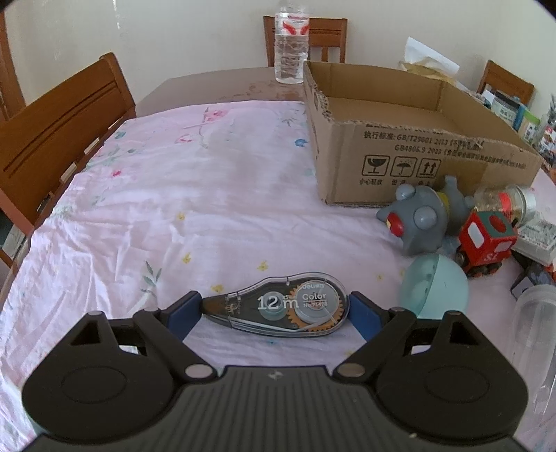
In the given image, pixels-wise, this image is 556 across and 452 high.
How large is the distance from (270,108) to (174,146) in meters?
0.152

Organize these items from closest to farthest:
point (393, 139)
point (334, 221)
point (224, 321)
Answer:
1. point (224, 321)
2. point (393, 139)
3. point (334, 221)

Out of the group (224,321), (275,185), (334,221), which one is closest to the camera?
(224,321)

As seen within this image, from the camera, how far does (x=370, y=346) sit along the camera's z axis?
0.068m

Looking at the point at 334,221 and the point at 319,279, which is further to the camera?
the point at 334,221

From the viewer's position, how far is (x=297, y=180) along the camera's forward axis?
0.237 meters

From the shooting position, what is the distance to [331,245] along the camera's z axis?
187 millimetres

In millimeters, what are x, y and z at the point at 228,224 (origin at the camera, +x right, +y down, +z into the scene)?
(-37, -8, 200)

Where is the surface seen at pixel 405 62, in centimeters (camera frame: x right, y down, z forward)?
(29.9, -39.5, 44.3)

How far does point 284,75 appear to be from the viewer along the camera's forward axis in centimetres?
44.4

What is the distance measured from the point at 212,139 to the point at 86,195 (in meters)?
0.168

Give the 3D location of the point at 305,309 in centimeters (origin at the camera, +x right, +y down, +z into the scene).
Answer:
(1.6, 4.0, 13.3)

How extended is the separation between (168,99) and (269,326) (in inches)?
19.33

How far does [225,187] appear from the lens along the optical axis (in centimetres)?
22.8

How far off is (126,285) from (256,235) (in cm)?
10.4

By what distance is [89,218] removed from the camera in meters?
0.210

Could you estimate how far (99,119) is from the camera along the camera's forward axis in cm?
39.4

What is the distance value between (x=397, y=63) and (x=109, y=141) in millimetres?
1377

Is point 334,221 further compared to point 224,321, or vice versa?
point 334,221

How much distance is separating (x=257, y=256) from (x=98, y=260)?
13.3cm

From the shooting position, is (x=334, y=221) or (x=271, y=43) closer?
(x=334, y=221)

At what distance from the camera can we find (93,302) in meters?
0.151

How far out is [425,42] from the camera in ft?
2.985
